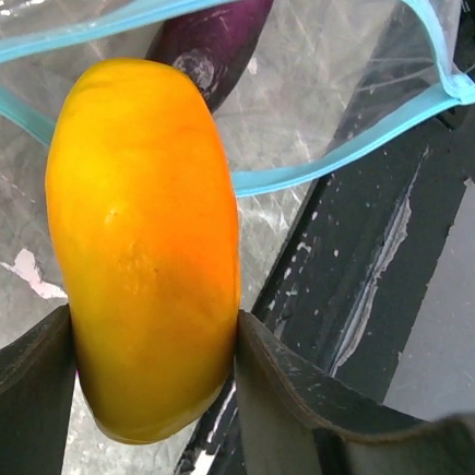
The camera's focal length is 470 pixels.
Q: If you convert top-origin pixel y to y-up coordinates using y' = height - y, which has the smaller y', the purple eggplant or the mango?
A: the mango
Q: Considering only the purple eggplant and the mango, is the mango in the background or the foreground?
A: the foreground
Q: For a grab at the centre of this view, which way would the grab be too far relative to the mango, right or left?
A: right
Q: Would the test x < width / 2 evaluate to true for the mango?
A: yes
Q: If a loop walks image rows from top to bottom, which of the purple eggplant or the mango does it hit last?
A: the mango
